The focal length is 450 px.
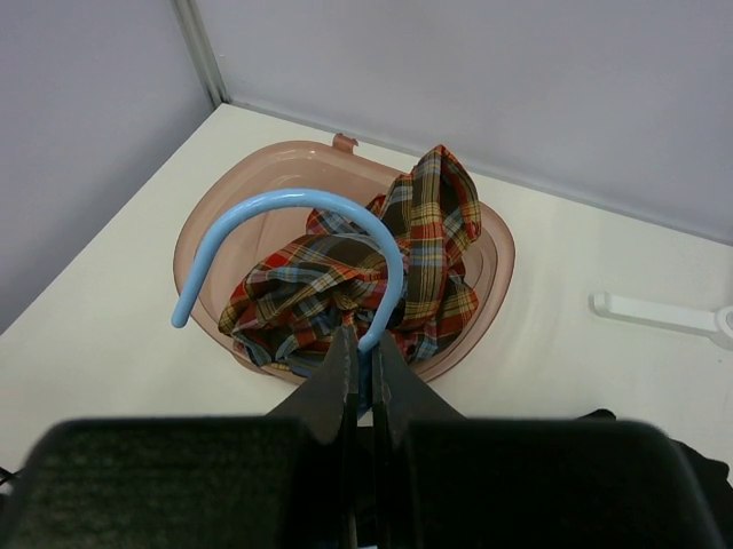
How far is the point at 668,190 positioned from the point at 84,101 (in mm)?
911

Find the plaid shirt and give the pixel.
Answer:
(378, 263)

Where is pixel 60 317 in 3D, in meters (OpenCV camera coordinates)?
(-0.458, 0.056, 0.654)

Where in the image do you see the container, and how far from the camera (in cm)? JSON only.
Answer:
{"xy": [261, 243], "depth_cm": 68.3}

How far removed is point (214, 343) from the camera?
624 millimetres

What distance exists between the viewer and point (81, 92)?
26.35 inches

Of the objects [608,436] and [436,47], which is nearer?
[608,436]

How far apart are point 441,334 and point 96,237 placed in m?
0.584

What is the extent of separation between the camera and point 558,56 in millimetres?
599

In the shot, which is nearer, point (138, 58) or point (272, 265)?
point (272, 265)

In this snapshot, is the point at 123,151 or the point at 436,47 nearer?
the point at 436,47

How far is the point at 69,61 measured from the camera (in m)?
0.635

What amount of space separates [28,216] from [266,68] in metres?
0.465

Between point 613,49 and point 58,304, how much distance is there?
0.850 metres

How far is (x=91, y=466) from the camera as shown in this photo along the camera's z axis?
0.104 ft

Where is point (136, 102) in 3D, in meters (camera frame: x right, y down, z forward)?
(-0.404, -0.306, 0.766)

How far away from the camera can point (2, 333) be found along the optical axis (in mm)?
669

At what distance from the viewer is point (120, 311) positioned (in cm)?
65.6

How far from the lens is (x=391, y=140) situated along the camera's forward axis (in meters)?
0.844
